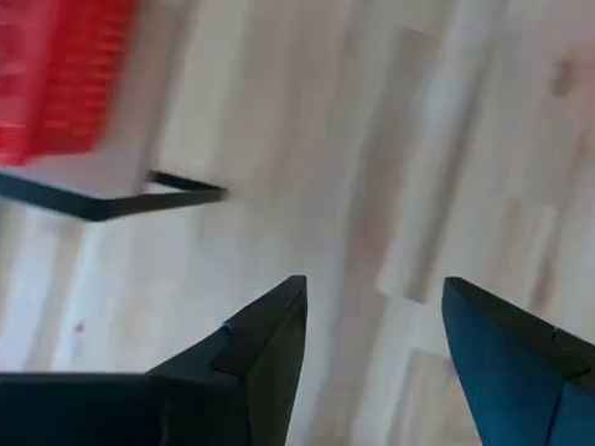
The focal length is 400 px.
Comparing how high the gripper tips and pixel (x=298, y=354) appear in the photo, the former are higher.
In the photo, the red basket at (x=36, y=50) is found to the left of the gripper.
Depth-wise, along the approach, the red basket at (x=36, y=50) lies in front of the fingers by 6.2 cm.
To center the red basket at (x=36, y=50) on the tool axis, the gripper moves 12.4 cm to the left and 6.7 cm up.
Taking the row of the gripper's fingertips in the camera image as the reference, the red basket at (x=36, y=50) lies above it.
